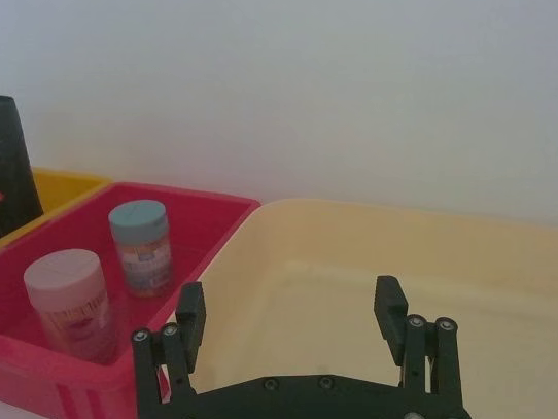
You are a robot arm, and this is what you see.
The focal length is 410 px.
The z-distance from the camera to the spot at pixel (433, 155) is 385 millimeters.
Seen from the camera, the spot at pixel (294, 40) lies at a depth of 376 millimeters.
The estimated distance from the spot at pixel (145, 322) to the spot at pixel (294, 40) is 288 millimeters.
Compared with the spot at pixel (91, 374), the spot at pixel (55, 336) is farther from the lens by 63 millimeters.
